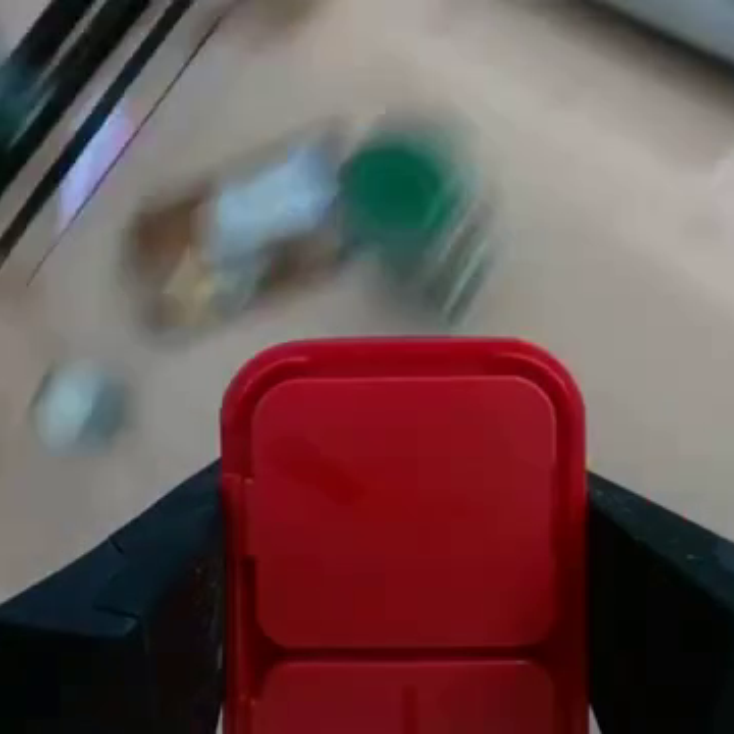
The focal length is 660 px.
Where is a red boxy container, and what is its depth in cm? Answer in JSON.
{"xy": [404, 488], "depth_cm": 8.2}
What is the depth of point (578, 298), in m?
0.45
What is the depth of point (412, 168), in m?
0.34
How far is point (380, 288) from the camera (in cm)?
48.7
